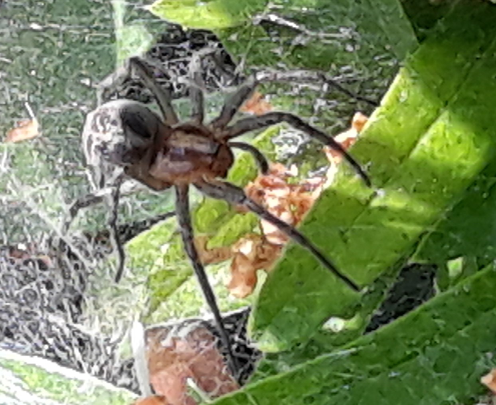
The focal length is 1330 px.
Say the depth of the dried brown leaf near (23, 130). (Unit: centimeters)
11.7 centimetres
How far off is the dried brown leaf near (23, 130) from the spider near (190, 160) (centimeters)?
1.5 centimetres
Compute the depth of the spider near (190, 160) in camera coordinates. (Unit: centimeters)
11.5 centimetres
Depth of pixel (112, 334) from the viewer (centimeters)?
11.4 centimetres
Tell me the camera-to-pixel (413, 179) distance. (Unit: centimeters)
9.7 centimetres
